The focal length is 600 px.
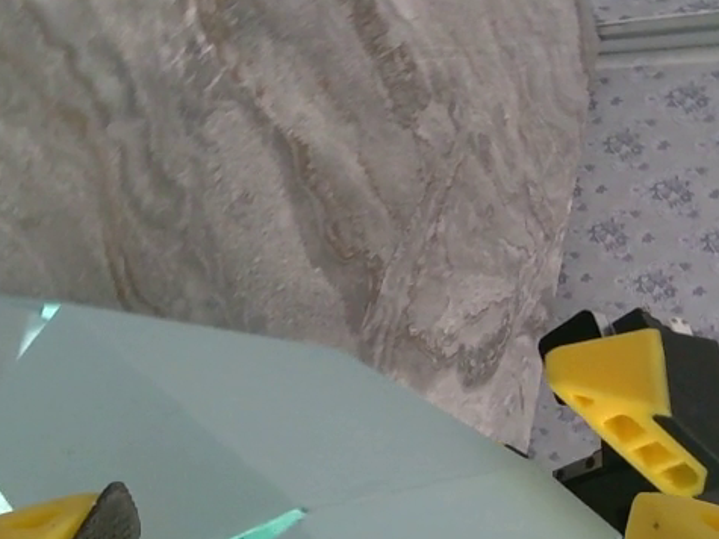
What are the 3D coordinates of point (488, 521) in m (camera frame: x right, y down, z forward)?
(0.036, 0.071, 0.162)

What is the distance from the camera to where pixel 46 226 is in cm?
20.3

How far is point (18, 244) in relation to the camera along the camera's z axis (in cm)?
19.6

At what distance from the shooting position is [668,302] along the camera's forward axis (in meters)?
0.70

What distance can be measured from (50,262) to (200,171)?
7.4 cm

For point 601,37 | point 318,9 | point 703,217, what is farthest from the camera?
point 601,37

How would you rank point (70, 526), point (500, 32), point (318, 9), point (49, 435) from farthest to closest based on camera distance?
point (500, 32), point (318, 9), point (49, 435), point (70, 526)

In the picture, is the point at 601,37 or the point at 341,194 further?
the point at 601,37

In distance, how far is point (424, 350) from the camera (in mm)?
441

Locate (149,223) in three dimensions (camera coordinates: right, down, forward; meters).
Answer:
(-0.083, -0.018, 0.236)

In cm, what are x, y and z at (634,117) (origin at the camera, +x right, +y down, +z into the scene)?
(34.9, -19.2, 75.6)

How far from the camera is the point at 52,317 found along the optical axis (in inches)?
6.59

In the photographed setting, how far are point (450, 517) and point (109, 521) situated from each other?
0.10m

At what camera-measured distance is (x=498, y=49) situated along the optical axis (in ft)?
1.59

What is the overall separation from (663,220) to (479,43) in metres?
0.40

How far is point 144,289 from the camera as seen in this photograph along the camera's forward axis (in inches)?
9.34

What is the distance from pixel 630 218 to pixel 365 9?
530mm

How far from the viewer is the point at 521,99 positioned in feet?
1.76

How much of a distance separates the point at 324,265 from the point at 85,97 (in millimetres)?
154

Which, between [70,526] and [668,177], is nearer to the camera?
[70,526]

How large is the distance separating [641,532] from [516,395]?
56.4 centimetres

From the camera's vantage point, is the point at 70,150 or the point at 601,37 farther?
the point at 601,37

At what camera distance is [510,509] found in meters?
0.18
